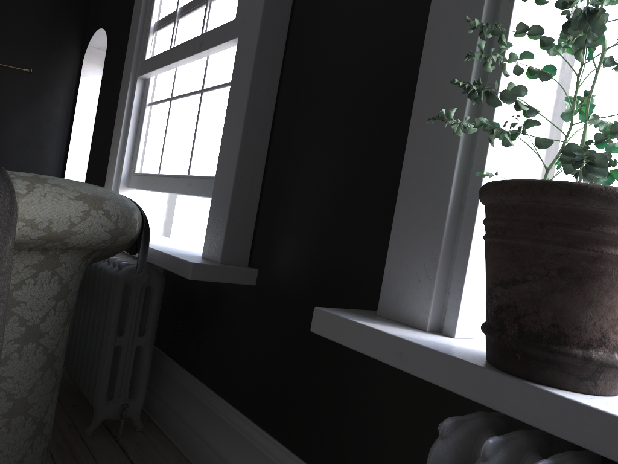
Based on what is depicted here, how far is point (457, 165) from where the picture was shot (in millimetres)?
1295

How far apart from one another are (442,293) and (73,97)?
511 centimetres

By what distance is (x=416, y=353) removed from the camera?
3.66ft

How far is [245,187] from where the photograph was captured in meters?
2.22

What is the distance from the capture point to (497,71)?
127 centimetres

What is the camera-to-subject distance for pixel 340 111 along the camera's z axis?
1904mm

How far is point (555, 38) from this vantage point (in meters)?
1.52

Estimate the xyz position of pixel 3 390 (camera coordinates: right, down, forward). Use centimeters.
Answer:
(-93, 45, 163)

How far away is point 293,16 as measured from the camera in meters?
2.24

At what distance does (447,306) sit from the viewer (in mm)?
1297

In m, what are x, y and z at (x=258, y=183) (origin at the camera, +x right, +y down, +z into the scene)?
(-0.21, -0.25, 2.25)

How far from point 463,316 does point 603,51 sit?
630mm

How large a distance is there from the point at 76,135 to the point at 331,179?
4.27 m

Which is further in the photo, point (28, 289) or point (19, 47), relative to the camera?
point (19, 47)

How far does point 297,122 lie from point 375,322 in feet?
3.48

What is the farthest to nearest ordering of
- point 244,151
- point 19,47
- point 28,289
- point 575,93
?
point 19,47 > point 244,151 > point 28,289 > point 575,93

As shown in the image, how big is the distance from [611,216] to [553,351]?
239 millimetres

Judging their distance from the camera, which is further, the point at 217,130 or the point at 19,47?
the point at 19,47

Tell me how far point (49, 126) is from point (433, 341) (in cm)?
516

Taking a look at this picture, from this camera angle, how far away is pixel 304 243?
1979 millimetres

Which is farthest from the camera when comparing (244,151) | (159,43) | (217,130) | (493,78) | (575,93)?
(159,43)

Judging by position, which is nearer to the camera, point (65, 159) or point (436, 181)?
point (436, 181)

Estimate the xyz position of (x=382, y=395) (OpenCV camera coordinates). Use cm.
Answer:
(22, 45, 158)
